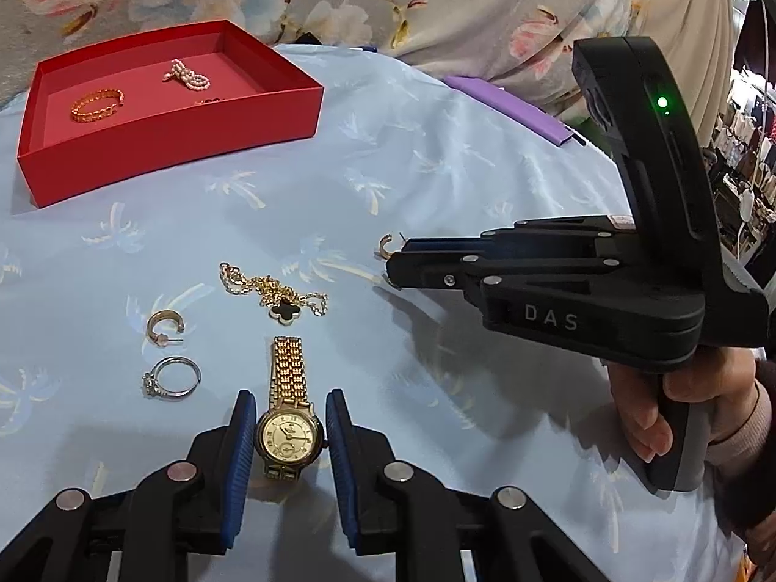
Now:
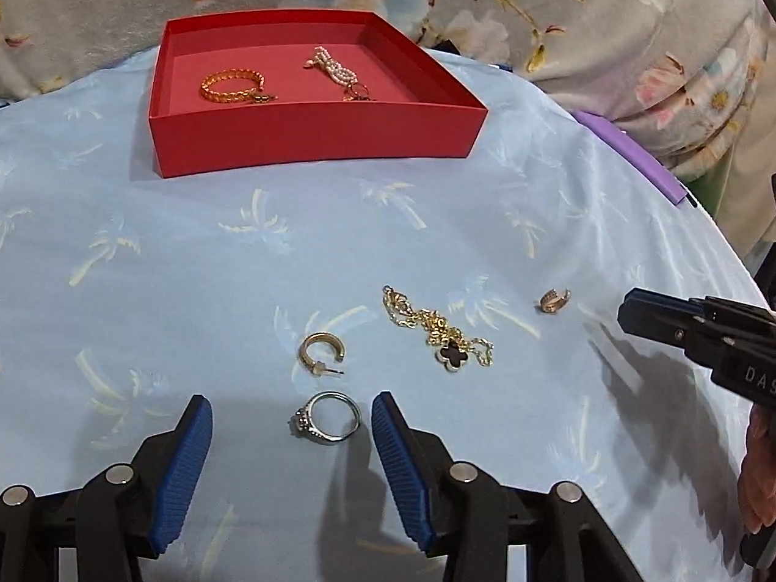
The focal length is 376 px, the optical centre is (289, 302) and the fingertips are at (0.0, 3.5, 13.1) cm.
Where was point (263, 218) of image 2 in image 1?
[118, 226]
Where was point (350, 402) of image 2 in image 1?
[190, 364]
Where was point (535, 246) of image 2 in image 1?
[380, 203]
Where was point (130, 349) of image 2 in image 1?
[17, 352]
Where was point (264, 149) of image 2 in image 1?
[123, 165]
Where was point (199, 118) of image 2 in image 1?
[65, 148]
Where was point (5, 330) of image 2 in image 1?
out of view
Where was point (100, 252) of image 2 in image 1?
out of view
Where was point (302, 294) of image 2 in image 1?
[149, 282]
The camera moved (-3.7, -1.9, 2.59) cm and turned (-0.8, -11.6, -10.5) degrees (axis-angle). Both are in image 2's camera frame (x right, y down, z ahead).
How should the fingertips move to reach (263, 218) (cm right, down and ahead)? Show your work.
In image 1: (118, 226)
Lens distortion: too large to triangulate
Depth ≈ 20.4 cm
Right of the camera = (x - centre x) * depth / focal length = (263 - 289) * 20.4 / 376 = -1.4 cm
Down from the camera = (y - centre y) * depth / focal length = (218 - 302) * 20.4 / 376 = -4.6 cm
From the fingertips = (right, down, depth) - fingertips = (-1.4, -4.6, 20.4) - (0.0, 3.5, 13.1) = (-1.4, -8.1, 7.3) cm
Would the fingertips close on that exact spot? no
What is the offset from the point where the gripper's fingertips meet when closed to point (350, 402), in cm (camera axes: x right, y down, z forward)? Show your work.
In image 1: (190, 364)
Lens distortion: small
With the camera's turn undone = (190, 364) rotated by (0.8, 11.6, 10.5) degrees = (259, 345)
Parallax in x = 259 - 350 = -91 px
Pixels from centre = 259 - 289 = -30 px
Depth = (focal length * move right - pixels from centre * move ahead) / parallax = (376 * (-3.7) - (-30) * 2.59) / (-91) = (-1391.2 - (-77.7)) / (-91) = -1313.5 / (-91) = 14.4 cm
Right of the camera ≈ 2.4 cm
Down from the camera ≈ 4.0 cm
From the fingertips = (right, down, depth) - fingertips = (2.4, 4.0, 14.4) - (0.0, 3.5, 13.1) = (2.4, 0.5, 1.3) cm
Would the fingertips close on that exact spot? maybe
